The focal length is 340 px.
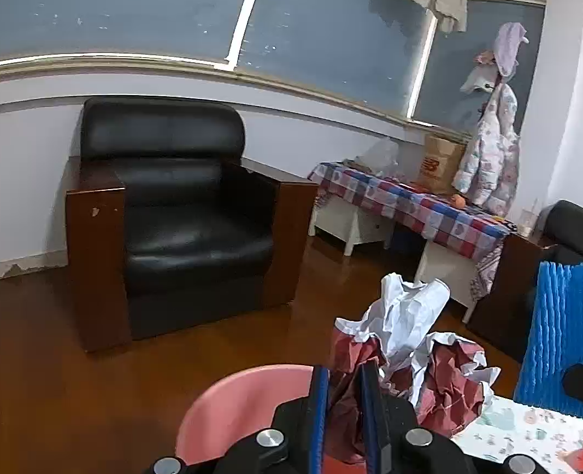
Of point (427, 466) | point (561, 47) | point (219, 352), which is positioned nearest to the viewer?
point (427, 466)

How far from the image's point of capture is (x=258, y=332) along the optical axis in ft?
4.049

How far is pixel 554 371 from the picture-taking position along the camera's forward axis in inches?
5.04

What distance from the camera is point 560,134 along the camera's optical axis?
1476 mm

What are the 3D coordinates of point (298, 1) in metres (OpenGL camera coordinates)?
(-0.022, 1.365, -1.601)

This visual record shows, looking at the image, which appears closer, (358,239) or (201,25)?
(201,25)

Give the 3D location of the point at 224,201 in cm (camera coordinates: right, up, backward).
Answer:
(-30.3, 16.3, -149.2)

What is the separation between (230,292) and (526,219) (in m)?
1.337

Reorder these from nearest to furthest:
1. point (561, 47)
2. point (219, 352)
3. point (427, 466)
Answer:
point (427, 466), point (219, 352), point (561, 47)

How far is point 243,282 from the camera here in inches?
48.53

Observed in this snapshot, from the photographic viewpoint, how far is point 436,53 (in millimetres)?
2240

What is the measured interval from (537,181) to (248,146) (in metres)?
1.725

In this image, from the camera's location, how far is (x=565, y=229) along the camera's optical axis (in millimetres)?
1429

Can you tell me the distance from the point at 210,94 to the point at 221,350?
3.967ft

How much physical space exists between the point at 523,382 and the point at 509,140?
197.2 cm

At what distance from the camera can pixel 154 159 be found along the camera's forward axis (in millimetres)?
1349

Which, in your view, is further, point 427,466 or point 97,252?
point 97,252

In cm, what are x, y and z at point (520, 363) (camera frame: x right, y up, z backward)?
(104.5, -55.9, -120.1)

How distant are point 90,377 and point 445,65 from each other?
2.865m

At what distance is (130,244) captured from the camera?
97.9 cm

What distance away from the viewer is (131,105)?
1.288 metres

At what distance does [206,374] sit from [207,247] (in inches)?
16.19

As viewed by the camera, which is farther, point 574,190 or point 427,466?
point 574,190
